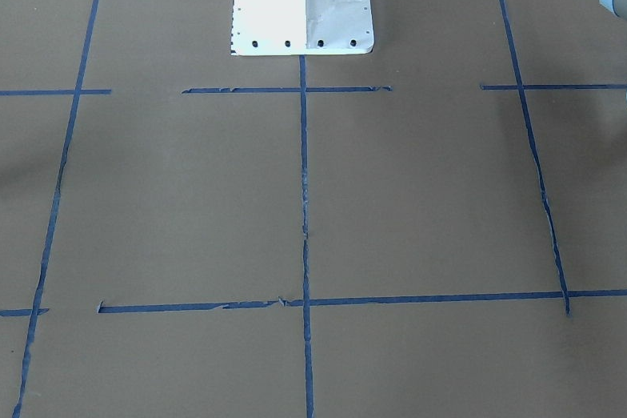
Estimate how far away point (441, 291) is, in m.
0.850
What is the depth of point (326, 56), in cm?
102.5
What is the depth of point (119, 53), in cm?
101.3
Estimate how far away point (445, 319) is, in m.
0.837
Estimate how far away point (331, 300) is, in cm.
83.8
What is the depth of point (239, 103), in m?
0.983
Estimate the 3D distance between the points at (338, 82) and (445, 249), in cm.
36.9
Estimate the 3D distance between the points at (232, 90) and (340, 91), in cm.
19.5
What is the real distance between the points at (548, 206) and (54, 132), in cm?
84.1
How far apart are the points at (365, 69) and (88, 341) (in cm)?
65.6
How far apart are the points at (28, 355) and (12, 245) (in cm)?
18.0
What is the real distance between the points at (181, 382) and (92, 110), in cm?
50.6
